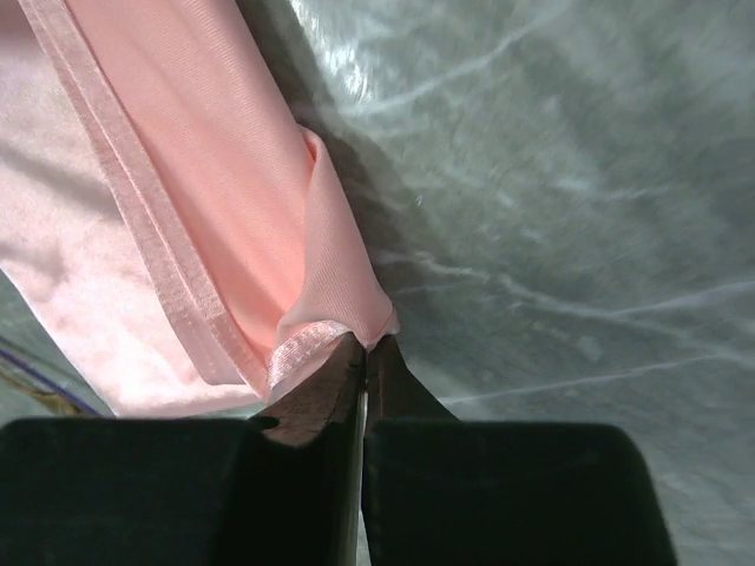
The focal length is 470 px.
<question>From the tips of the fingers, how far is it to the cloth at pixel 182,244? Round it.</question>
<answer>3in.</answer>
